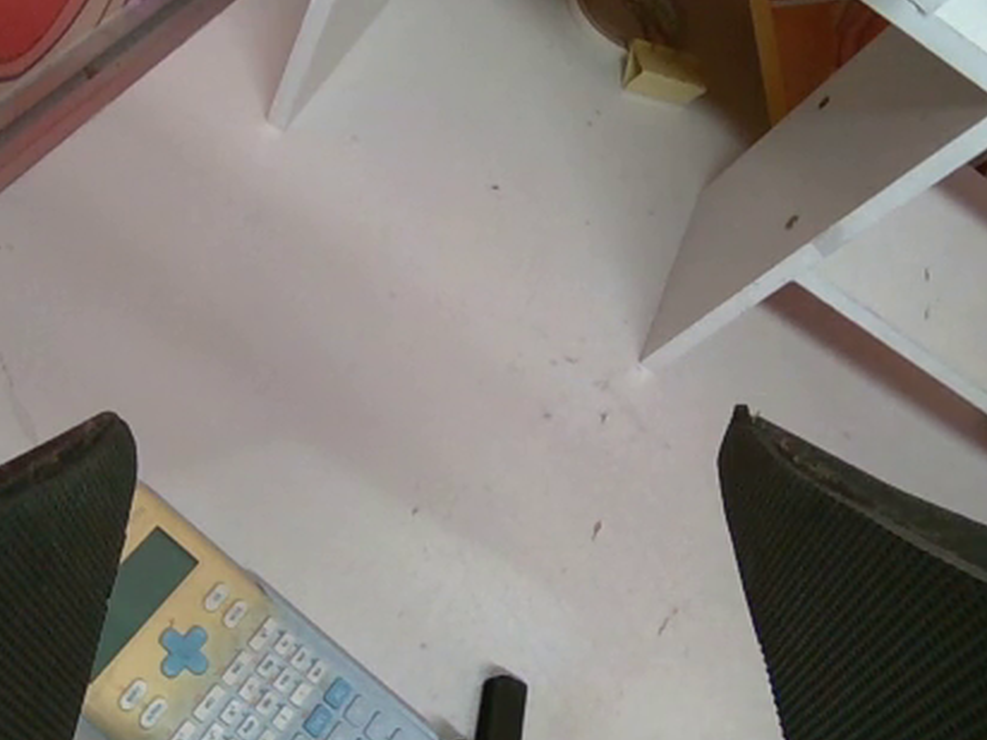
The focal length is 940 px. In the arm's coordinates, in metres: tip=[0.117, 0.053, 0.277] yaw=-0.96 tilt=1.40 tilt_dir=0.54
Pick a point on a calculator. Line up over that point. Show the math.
Calculator: pixel (235, 705)
Where the gripper would land: (177, 669)
Offset right in the picture ≈ 0.024 m
Offset up in the picture ≈ -0.012 m
Picture right, in the arm's axes = (cos(yaw), sin(yaw)) = (cos(-0.96), sin(-0.96)) = (0.574, -0.819)
Picture up, in the arm's axes = (-sin(yaw), cos(yaw)) = (0.819, 0.574)
Move = offset right · picture right + offset up · picture up = 0.024 · (0.574, -0.819) + (-0.012) · (0.819, 0.574) = (0.004, -0.027) m
New position = tip + move = (0.117, 0.053) + (0.004, -0.027) = (0.121, 0.026) m
Distance to move = √(0.004² + (-0.027)²) = 0.027 m
Lined up to begin with (within 0.02 m)? 0.027 ≥ 0.02, so no
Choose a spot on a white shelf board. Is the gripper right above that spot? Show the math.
White shelf board: pixel (971, 286)
Where the gripper would land: (177, 669)
Offset right in the picture ≈ 0.353 m
Offset up in the picture ≈ 0.187 m
Picture right, in the arm's axes = (cos(yaw), sin(yaw)) = (cos(-0.96), sin(-0.96)) = (0.574, -0.819)
Picture up, in the arm's axes = (-sin(yaw), cos(yaw)) = (0.819, 0.574)
Move = offset right · picture right + offset up · picture up = 0.353 · (0.574, -0.819) + 0.187 · (0.819, 0.574) = (0.356, -0.182) m
New position = tip + move = (0.117, 0.053) + (0.356, -0.182) = (0.473, -0.129) m
Distance to move = √(0.356² + (-0.182)²) = 0.400 m
Lined up (within 0.02 m)? 0.400 ≥ 0.02, so no
